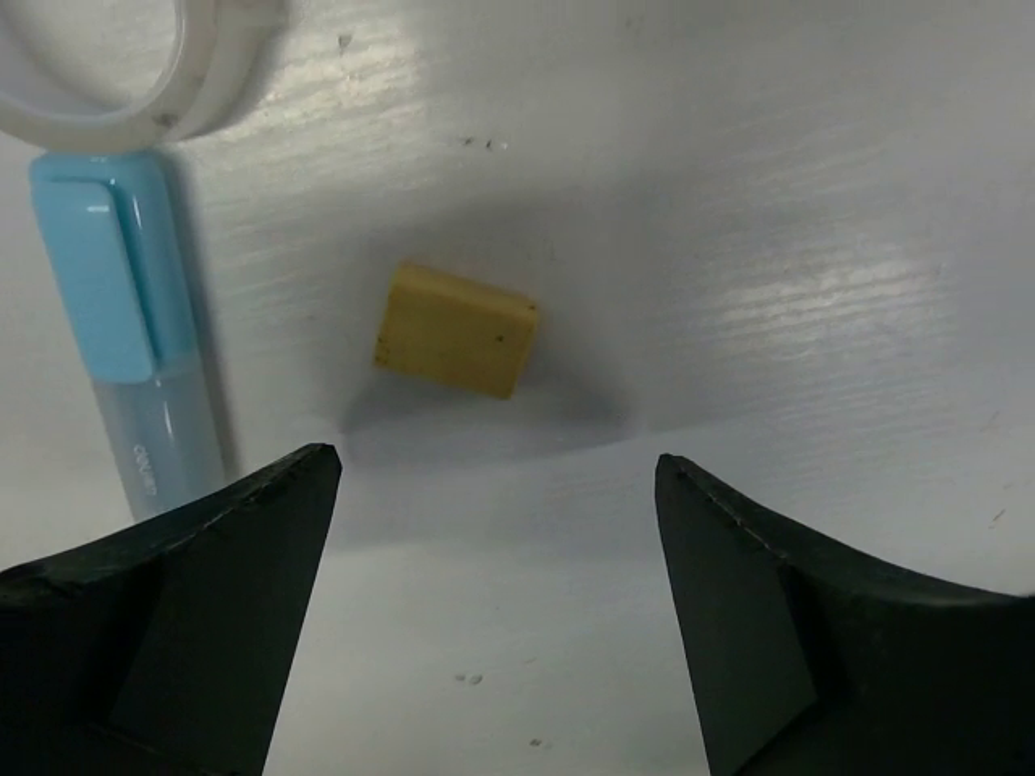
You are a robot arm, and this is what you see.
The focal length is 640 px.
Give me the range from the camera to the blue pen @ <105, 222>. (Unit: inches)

Approximately 4.6 in.

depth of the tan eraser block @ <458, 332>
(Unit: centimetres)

Approximately 13.5 cm.

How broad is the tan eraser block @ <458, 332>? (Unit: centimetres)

Approximately 3.2 cm.

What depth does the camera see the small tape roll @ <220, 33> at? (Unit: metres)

Approximately 0.106 m.

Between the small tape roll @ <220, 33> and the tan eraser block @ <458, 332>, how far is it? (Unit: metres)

Approximately 0.067 m.

